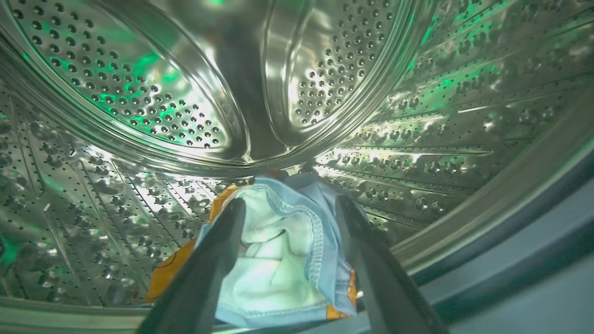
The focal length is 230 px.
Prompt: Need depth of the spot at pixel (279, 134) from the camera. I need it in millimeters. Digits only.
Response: 380

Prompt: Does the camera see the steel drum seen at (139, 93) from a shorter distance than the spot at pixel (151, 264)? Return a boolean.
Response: false

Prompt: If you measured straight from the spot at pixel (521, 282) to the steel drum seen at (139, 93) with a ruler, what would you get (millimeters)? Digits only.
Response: 410

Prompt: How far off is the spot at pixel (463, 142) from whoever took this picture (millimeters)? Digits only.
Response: 233

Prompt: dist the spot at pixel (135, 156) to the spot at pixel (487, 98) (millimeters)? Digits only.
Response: 446

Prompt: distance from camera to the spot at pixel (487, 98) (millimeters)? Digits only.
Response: 219

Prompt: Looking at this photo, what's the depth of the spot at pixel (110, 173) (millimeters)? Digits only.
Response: 297

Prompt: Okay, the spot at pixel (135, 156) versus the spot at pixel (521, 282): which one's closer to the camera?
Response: spot at pixel (521, 282)

